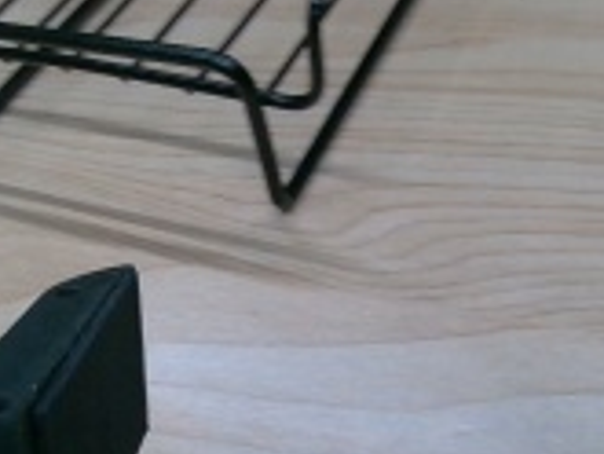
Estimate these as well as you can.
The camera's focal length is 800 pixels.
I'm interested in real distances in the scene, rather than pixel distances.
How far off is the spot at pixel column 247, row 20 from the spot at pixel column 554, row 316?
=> Approximately 14.4 cm
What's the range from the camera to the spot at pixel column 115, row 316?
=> Approximately 9.0 cm
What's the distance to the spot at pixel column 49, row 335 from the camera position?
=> Approximately 8.2 cm
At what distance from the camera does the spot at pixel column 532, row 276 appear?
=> Approximately 17.1 cm
